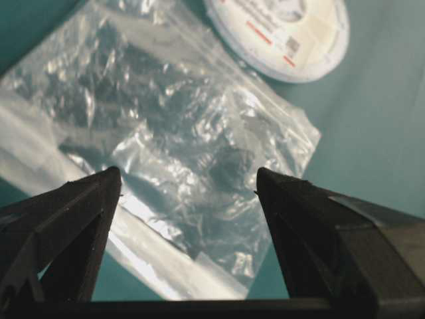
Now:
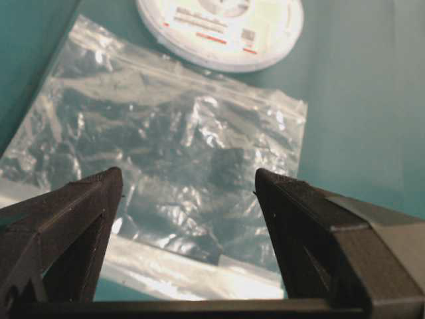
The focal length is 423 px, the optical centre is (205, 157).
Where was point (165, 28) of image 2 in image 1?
[219, 3]
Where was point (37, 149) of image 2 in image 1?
[54, 72]
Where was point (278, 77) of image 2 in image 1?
[304, 97]
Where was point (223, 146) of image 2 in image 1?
[234, 144]
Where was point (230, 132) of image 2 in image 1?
[246, 133]
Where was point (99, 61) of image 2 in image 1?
[146, 7]
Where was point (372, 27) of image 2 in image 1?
[396, 85]
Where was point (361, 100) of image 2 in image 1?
[366, 150]
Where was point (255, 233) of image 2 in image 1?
[237, 241]
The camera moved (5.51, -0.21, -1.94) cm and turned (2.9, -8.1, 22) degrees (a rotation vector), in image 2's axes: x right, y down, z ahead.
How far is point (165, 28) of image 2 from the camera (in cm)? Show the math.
Match in image 1: (219, 3)
Lens distortion: small
Without the rotation = (219, 3) rotated by (-2.9, 8.1, -22) degrees = (223, 20)
Parallax in x = 223 - 165 = 58 px
Pixels from centre = 223 - 205 = 18 px
Depth = (focal length × move right - pixels from centre × move ahead) / parallax = (423 × 5.51 - 18 × (-1.94)) / 58 = (2330.73 - (-34.92)) / 58 = 2365.65 / 58 = 40.8 cm
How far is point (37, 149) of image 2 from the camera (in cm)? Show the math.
Match in image 1: (54, 72)
Lens distortion: small
Without the rotation = (54, 72) rotated by (-2.9, 8.1, -22) degrees = (102, 145)
Parallax in x = 102 - 37 = 65 px
Pixels from centre = 102 - 205 = -103 px
Depth = (focal length × move right - pixels from centre × move ahead) / parallax = (423 × 5.51 - (-103) × (-1.94)) / 65 = (2330.73 - 199.82) / 65 = 2130.91 / 65 = 32.8 cm
